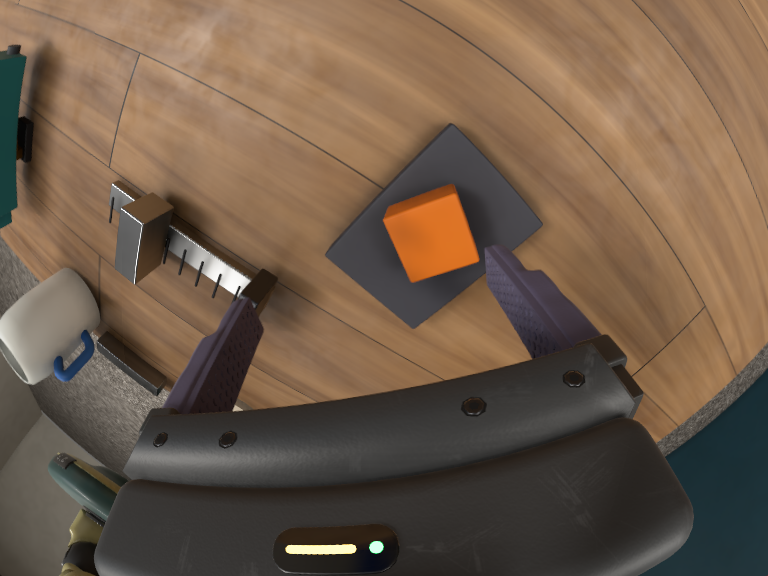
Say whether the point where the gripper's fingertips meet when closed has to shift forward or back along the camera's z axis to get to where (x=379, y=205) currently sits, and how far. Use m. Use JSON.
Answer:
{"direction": "forward", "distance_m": 0.082}

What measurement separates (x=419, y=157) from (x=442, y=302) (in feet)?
0.384

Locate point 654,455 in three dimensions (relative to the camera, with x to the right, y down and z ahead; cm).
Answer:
(4.3, 2.7, 3.6)

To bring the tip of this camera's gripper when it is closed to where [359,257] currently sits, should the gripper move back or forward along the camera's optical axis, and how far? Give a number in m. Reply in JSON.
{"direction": "forward", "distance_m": 0.106}

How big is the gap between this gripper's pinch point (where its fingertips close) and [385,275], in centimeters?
11.2

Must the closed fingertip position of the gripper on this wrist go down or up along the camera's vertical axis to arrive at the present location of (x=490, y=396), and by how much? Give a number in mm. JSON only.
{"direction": "down", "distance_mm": 19}

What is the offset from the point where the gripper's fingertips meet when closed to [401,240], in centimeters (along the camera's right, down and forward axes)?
(1.9, -3.2, 6.2)

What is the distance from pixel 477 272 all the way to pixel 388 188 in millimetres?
93

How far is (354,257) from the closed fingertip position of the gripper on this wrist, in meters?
0.110

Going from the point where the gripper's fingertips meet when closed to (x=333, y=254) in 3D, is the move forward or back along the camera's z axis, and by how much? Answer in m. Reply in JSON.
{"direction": "forward", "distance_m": 0.107}

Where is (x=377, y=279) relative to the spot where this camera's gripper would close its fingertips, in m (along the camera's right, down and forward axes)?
(0.003, -0.008, 0.114)

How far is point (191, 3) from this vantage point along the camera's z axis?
176 millimetres

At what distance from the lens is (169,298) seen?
13.34 inches

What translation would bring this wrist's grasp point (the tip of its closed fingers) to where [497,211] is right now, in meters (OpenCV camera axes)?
(0.089, -0.056, 0.073)

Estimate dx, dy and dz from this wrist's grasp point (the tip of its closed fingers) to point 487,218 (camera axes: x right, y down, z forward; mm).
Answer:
(82, -51, 77)

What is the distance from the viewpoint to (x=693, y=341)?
10.99 inches

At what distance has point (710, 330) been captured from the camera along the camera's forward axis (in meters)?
0.268

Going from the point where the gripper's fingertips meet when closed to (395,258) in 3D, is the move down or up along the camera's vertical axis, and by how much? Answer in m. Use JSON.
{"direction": "up", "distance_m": 0.024}

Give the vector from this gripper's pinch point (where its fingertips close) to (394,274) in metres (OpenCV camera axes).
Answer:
(0.016, -0.012, 0.109)

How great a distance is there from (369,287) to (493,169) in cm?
13.3
